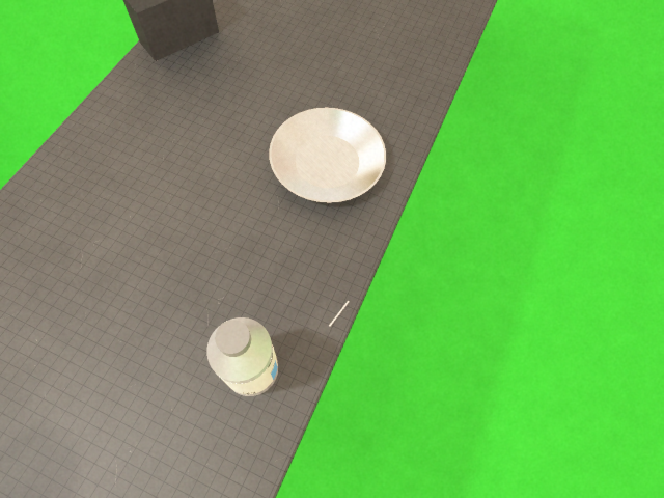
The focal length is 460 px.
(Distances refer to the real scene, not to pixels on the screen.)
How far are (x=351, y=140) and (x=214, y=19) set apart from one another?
311 millimetres

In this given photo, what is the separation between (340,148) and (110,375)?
41.6cm

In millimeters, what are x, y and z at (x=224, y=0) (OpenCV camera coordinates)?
(-187, -432, 799)

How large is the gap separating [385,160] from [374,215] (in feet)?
0.261

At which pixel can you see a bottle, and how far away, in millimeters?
(243, 356), 413 millimeters

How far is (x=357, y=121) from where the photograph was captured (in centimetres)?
66.7

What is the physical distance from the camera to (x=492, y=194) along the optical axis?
1770mm

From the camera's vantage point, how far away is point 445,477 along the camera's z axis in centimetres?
133.6

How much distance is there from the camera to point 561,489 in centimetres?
133.6

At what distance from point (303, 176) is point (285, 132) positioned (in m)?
0.072

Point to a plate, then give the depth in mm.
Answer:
[327, 155], 659 mm

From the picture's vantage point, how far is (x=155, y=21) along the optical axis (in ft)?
2.227

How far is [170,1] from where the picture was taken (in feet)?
2.201

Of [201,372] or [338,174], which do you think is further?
[338,174]

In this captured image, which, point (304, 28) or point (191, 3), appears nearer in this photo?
point (191, 3)

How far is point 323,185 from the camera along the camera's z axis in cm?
63.7

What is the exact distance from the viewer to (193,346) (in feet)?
1.764

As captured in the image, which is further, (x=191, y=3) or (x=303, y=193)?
(x=191, y=3)

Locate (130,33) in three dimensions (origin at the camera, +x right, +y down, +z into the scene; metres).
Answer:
(-0.908, -0.969, 2.068)
